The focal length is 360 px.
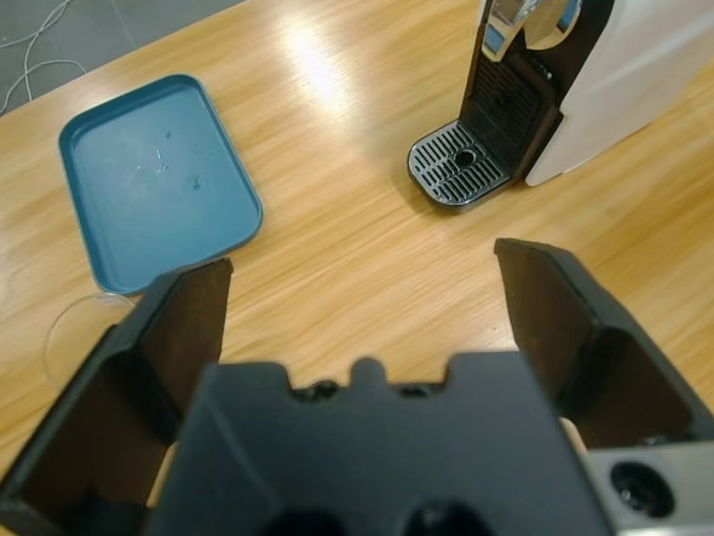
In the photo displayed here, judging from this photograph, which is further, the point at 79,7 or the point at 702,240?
the point at 79,7

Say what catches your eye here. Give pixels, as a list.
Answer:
- glass [61, 335]

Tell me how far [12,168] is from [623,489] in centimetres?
56.6

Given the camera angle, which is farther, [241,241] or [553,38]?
[241,241]

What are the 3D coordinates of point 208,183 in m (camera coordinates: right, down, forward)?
(-0.153, -0.087, 0.377)

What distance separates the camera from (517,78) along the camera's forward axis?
10.43 inches

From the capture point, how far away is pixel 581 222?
0.342 meters

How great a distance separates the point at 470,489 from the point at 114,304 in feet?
0.976

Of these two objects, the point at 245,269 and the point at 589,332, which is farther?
the point at 245,269

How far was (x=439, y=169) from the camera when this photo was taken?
34.6 centimetres

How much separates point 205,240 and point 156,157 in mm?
119

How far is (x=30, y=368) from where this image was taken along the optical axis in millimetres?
319

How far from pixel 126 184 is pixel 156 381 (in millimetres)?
381

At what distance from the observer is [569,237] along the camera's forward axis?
0.337m

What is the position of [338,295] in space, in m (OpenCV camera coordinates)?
(-0.017, 0.026, 0.329)

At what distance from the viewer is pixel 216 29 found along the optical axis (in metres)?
0.458

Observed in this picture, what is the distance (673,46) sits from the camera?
0.807 ft

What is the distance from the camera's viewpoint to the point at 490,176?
338 millimetres
